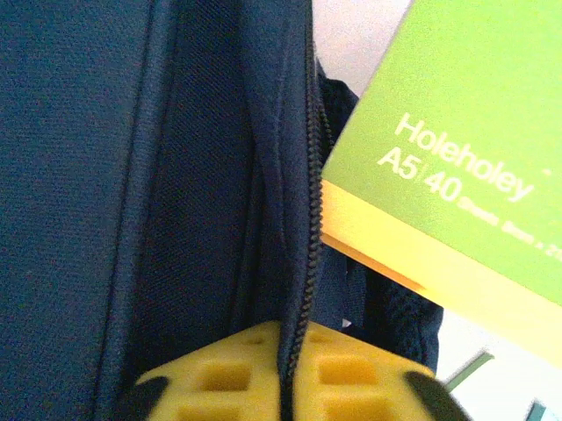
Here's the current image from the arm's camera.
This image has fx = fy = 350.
In the actual world, the point at (0,343) is how far from the point at (39,188)? [metres] Answer in JSON. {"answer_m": 0.032}
The point at (512,67) is how far from the camera? [metres] Answer in JSON. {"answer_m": 0.066}
Compared with the point at (471,403), is the point at (52,192) farther from the camera? Answer in JSON. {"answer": false}
Depth estimate for the point at (39,188), please. [metres] Answer in JSON. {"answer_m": 0.069}
Where along the depth axis is the point at (315,347), counting from the camera? [metres] Answer in JSON. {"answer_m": 0.074}
Camera distance of the point at (446,252)? [metres] Answer in JSON. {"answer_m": 0.069}
How far off is the point at (0,343) from whoever took this picture? [metres] Answer in JSON. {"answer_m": 0.068}
Find the real distance, not the image one, between the point at (512,67) and the point at (52,192). [metres] Answer in JSON. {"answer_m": 0.094}
